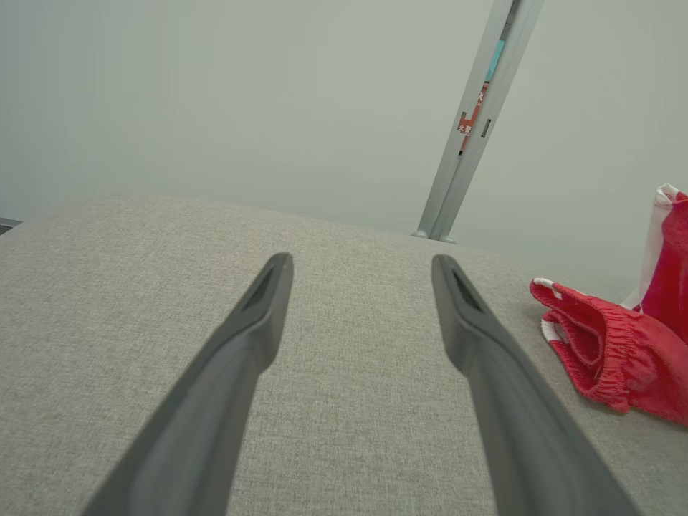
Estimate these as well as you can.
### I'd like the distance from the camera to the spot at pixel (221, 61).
Somewhere near 62.1 centimetres.

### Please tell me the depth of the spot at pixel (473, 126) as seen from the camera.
Around 66.4 centimetres.

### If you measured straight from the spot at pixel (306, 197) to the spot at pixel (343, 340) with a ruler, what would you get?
Somewhere around 52.9 centimetres.

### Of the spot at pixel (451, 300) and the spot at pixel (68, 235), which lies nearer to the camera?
Going with the spot at pixel (451, 300).

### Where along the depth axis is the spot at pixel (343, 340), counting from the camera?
It's roughly 26.8 centimetres from the lens.

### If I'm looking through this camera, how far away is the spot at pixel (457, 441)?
Its depth is about 21.8 centimetres.

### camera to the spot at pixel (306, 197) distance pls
Its depth is about 75.3 centimetres.

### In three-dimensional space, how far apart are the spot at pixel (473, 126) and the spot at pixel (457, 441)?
Estimated: 60.7 centimetres.

